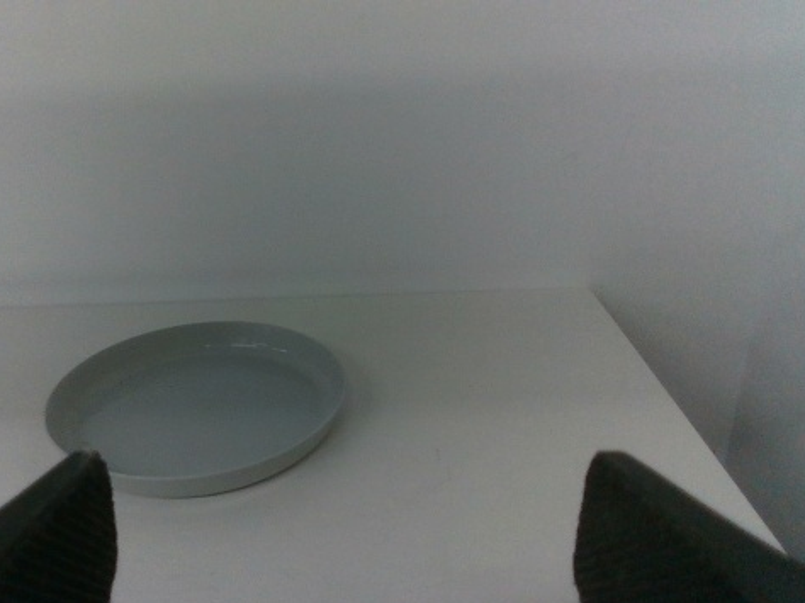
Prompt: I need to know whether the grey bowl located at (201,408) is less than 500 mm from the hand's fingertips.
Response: Yes

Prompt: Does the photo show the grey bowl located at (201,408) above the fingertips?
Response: Yes

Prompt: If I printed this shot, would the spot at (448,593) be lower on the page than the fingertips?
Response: Yes

